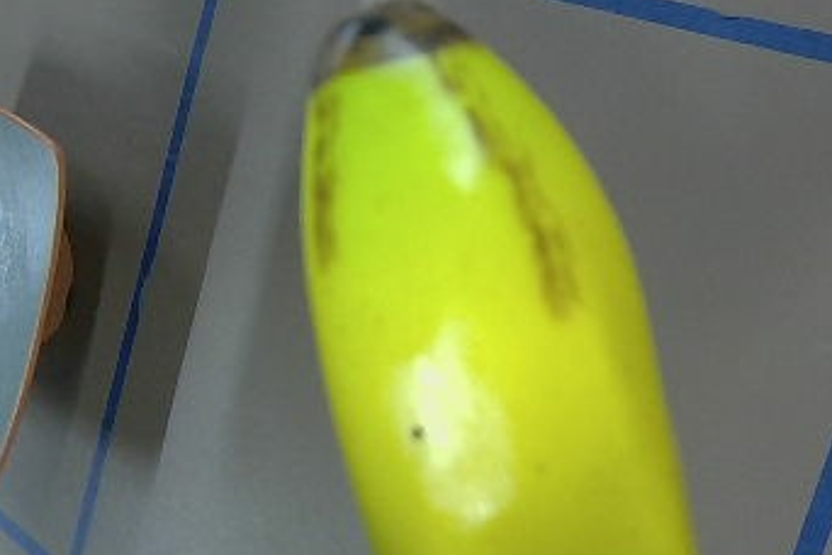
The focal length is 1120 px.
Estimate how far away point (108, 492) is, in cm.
65.5
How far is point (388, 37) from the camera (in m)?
0.136
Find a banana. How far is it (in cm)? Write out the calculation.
Pixel: (490, 363)
Edge pixels: (343, 452), (661, 382)
Size in pixels = sqrt((661 - 343)^2 + (452 - 382)^2) = 326 px
Actual size: about 3.8 cm
Distance = focal length * actual size / size in pixels = 1120 * 3.8 / 326 = 13.1 cm
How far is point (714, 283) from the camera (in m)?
0.433
